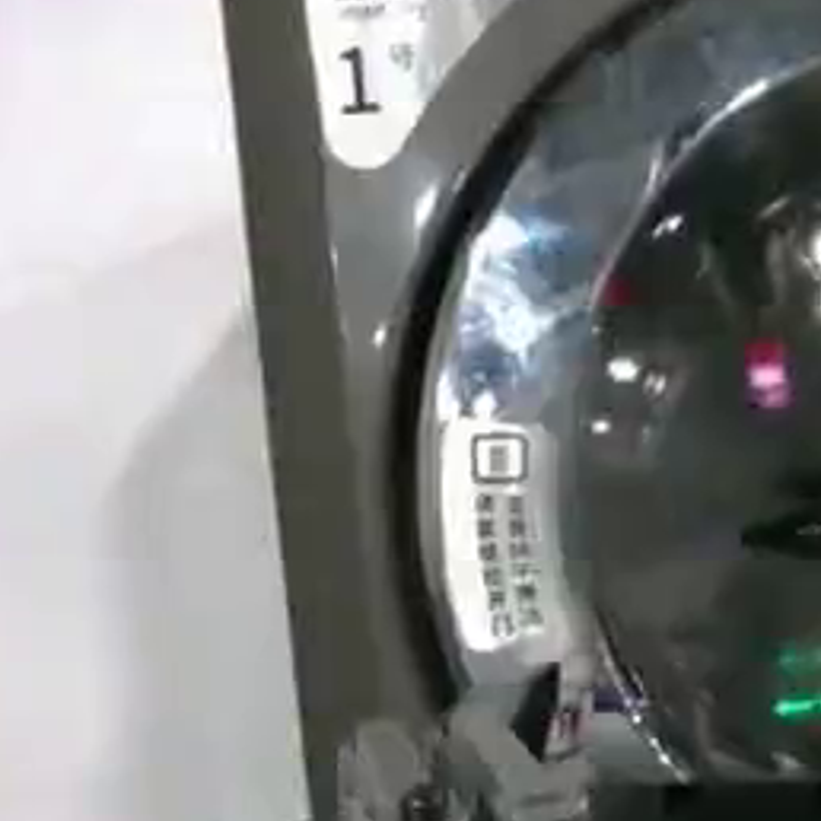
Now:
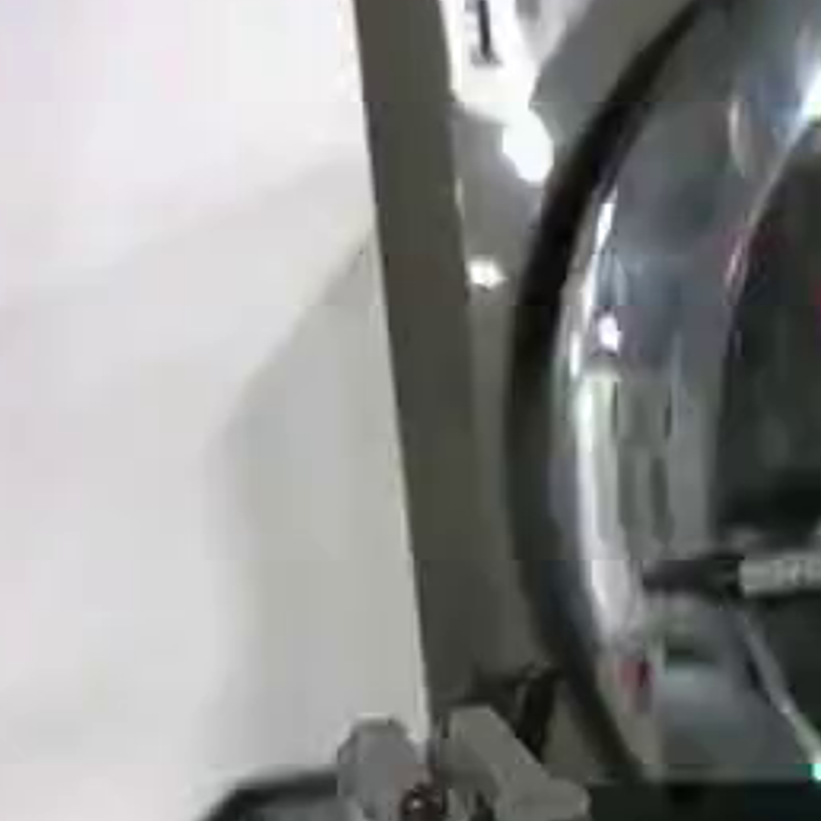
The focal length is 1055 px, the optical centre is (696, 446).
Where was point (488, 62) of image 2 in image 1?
[361, 109]
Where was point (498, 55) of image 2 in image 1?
[371, 103]
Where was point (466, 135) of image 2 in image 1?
[339, 183]
